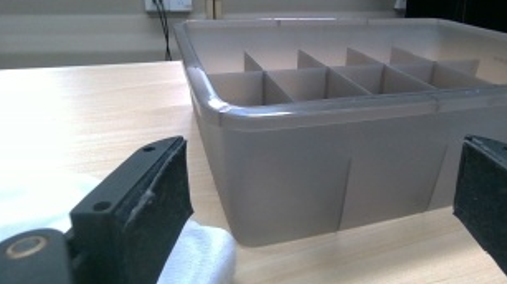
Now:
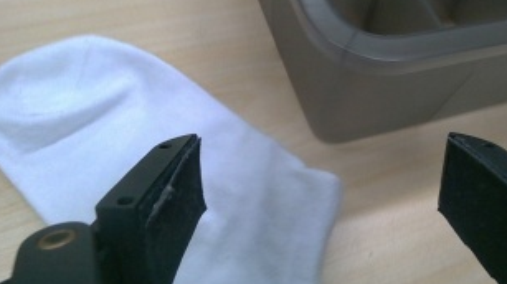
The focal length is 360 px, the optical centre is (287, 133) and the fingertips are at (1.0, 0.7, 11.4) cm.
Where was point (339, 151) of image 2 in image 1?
[259, 252]
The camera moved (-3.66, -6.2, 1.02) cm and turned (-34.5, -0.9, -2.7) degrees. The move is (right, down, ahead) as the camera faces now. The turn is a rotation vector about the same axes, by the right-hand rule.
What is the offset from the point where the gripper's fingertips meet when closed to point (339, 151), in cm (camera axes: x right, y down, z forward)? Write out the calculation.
Match in image 1: (259, 252)
Lens distortion: small
Without the rotation = (259, 252) rotated by (34.5, 0.9, 2.7) degrees = (265, 27)
Parallax in y = 27 − 151 = -124 px
Pixels from centre = 27 − 133 = -106 px
Depth = (focal length × move down − pixels from centre × move ahead) / parallax = (360 × (-6.2) − (-106) × 1.02) / (-124) = (-2232 − (-108.12)) / (-124) = -2123.88 / (-124) = 17.1 cm
Right of the camera = (x − centre x) × depth / focal length = (339 − 287) × 17.1 / 360 = 2.5 cm
Down from the camera = (y − centre y) × depth / focal length = (151 − 133) × 17.1 / 360 = 0.9 cm
Offset = (right, down, depth) − fingertips = (2.5, 0.9, 17.1) − (1.0, 0.7, 11.4) = (1.5, 0.2, 5.7) cm
Is that point where the fingertips would close? no
